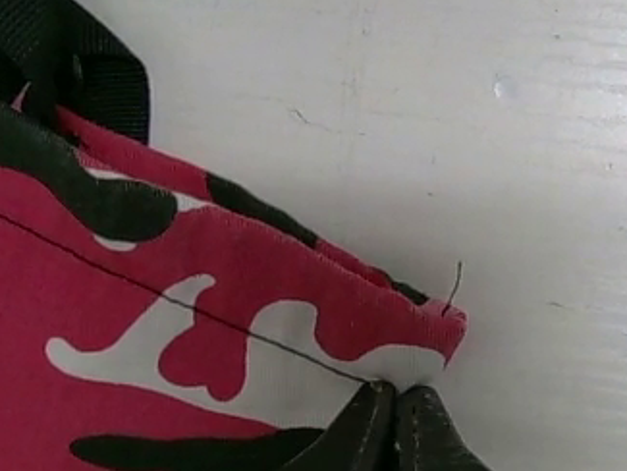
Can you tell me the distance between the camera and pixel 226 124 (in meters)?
0.161

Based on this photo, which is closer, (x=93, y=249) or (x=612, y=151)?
(x=612, y=151)

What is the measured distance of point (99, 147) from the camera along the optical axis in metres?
0.162

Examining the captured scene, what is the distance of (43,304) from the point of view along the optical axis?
16.2 centimetres

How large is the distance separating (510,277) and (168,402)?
0.240 feet

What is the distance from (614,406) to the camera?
13.7 cm

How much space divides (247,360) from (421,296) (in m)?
0.037

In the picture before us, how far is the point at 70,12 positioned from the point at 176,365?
0.248 ft

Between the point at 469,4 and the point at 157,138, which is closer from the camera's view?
the point at 469,4

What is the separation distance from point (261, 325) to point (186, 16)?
65 mm

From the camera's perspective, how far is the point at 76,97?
16.5 cm

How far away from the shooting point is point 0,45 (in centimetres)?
16.4

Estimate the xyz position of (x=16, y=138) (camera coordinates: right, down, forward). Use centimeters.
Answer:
(-5.8, -1.9, 16.3)

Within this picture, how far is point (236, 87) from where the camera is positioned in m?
0.160

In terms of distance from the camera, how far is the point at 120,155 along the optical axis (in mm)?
160

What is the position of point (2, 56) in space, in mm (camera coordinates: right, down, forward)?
(-61, -35, 166)

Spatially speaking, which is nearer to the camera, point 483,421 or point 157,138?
point 483,421

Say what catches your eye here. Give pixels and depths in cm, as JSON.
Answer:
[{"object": "black strap", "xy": [35, 16], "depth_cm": 16.4}]
